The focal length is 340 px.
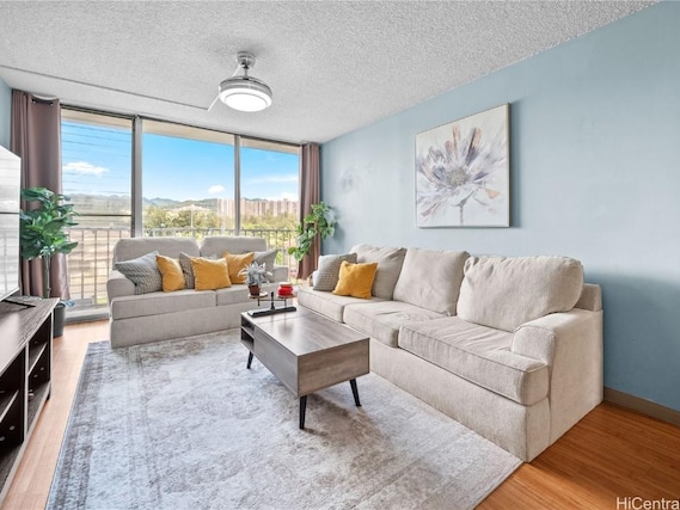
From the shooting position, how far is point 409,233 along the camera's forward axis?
3762 mm

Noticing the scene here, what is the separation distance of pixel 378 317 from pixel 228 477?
4.74 ft

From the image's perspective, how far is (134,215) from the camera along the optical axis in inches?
160

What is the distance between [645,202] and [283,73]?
2.77 metres

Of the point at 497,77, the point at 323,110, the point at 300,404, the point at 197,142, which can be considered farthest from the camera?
the point at 197,142

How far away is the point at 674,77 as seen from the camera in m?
1.98

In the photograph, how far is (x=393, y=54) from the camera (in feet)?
8.47

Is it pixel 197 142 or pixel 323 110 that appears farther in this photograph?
pixel 197 142

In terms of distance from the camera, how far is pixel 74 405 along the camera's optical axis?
203 cm

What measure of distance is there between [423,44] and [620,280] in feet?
6.83

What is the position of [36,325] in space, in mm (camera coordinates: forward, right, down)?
(1752, -1615, 375)

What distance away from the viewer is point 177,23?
2.18 meters

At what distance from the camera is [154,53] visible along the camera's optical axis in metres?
2.54

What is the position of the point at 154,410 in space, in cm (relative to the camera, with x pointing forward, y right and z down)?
(199, -111, 93)

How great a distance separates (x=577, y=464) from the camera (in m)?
1.62

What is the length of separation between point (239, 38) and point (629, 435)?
341 cm

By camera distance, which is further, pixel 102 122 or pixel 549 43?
pixel 102 122

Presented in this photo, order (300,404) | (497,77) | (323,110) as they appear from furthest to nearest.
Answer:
(323,110) > (497,77) > (300,404)

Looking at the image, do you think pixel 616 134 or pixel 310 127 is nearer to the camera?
pixel 616 134

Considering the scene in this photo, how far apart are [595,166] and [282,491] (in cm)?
268

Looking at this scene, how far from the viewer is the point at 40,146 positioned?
3425 mm

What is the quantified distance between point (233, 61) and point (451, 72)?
181cm

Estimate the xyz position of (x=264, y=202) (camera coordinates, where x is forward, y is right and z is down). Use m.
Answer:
(5.36, -1.21, -0.84)
